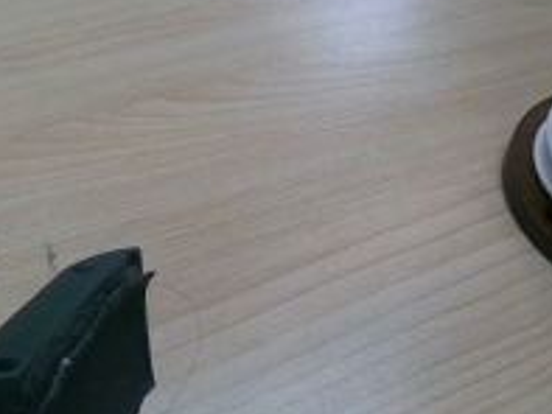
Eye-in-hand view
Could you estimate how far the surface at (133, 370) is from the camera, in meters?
That's 0.089 m.

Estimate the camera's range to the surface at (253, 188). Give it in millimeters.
I'd say 243 mm.

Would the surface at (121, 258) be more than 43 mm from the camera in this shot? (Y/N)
Y

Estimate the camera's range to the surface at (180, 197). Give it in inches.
Close to 9.4 in.

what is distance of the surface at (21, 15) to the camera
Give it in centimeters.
Looks like 30.4 cm.

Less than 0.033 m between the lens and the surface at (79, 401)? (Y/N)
N

